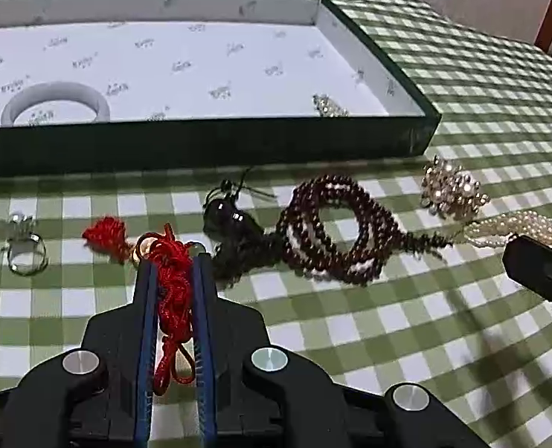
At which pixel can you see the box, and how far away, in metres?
(170,149), 0.239 metres

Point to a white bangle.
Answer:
[58,108]

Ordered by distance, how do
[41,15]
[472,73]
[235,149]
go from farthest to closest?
[472,73] > [41,15] > [235,149]

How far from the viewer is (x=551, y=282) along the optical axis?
15.2cm

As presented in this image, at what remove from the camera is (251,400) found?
0.254ft

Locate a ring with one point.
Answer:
(24, 246)

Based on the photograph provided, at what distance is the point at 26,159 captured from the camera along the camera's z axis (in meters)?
0.213

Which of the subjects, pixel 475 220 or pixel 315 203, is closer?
pixel 315 203

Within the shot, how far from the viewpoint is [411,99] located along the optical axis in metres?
0.317

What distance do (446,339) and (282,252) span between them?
0.097 meters

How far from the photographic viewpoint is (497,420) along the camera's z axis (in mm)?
189

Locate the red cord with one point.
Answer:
[174, 293]

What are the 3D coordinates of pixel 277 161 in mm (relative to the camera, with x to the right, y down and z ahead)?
(1, -37, 274)

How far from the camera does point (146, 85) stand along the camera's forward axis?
300 mm

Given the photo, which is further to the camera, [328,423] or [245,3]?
[245,3]

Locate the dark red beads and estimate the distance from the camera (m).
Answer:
(341, 231), 0.250 m

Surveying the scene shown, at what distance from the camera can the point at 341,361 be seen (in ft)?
0.643

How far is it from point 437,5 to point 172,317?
1920 millimetres

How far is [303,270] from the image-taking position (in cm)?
22.5

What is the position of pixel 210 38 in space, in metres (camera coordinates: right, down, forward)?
(-0.053, -0.160, 0.368)

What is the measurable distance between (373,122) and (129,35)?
22.1 centimetres

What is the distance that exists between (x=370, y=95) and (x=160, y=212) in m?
0.212
